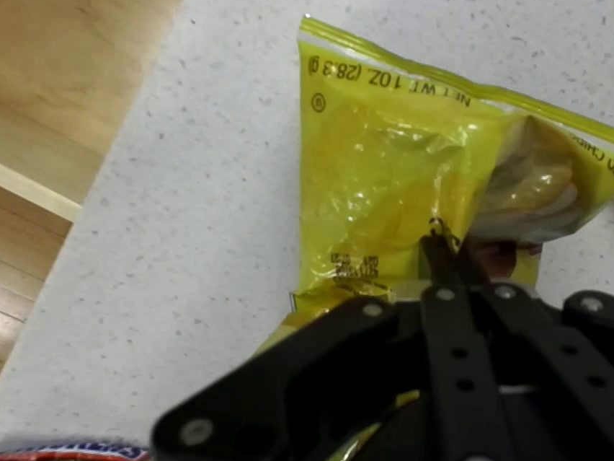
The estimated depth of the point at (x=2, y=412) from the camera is 0.295 metres.
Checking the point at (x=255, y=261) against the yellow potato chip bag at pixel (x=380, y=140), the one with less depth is the yellow potato chip bag at pixel (x=380, y=140).
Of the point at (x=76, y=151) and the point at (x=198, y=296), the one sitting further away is the point at (x=76, y=151).
